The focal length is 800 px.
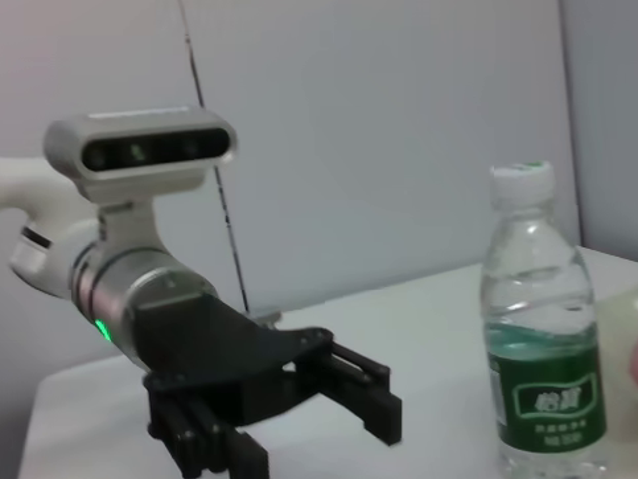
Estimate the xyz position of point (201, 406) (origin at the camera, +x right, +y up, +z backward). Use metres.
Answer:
(-0.050, -0.071, -0.338)

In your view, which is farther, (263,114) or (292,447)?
(263,114)

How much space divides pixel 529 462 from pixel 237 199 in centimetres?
50.3

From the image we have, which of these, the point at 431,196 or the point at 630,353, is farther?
the point at 431,196

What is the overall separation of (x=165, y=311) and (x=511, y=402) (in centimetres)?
19.0

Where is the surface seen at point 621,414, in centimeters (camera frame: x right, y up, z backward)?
(19.5, -11.3, -51.2)

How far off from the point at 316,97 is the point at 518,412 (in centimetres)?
50.9

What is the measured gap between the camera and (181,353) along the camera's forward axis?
0.370 m

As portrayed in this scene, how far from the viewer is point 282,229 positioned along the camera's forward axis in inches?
34.59

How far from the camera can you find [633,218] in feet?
2.800

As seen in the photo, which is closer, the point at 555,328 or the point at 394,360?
the point at 555,328

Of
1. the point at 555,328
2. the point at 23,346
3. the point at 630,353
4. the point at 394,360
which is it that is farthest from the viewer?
the point at 23,346

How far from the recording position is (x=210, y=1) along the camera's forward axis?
32.11 inches

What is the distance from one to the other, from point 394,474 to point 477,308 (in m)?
0.310

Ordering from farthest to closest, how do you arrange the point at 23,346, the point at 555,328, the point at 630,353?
the point at 23,346, the point at 630,353, the point at 555,328

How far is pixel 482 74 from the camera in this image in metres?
0.895

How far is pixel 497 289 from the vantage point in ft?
1.383

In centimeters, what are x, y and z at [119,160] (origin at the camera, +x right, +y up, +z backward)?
(-9.7, 3.8, -39.6)

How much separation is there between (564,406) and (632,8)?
0.507 meters

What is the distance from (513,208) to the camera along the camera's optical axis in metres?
0.409

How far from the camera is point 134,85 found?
809mm

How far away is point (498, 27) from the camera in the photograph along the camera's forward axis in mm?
888

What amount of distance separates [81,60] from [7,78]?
70 millimetres
